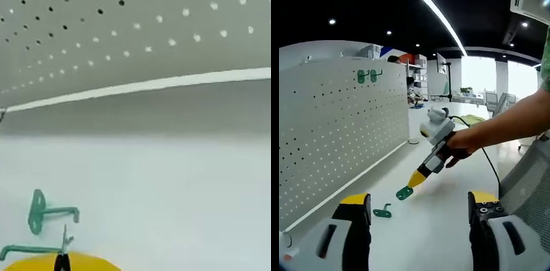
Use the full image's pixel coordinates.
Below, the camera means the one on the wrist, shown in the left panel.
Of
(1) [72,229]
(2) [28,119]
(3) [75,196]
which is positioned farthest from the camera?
(2) [28,119]

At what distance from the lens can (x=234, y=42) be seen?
0.183 meters

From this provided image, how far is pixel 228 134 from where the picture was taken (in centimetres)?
17.8

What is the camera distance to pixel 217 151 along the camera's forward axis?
0.173 meters

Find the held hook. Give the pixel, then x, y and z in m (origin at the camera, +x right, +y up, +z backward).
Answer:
(19, 249), at (-0.101, -0.108, -0.178)

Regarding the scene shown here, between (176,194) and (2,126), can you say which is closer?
(176,194)

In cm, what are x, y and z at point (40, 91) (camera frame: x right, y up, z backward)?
(-14.6, 7.1, -34.1)

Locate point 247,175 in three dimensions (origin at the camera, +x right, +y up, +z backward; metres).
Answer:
(0.080, -0.026, -0.149)

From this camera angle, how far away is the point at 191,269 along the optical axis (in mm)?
123

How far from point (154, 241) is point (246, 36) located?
17.6cm

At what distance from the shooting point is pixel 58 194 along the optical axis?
0.697ft

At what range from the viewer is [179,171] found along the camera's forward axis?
0.578ft

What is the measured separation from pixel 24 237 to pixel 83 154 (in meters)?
0.104

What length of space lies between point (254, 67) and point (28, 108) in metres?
0.368

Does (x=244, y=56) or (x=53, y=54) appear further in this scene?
(x=53, y=54)

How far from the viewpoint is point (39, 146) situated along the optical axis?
11.34 inches

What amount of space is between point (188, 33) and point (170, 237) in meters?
0.164

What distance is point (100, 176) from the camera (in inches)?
8.16
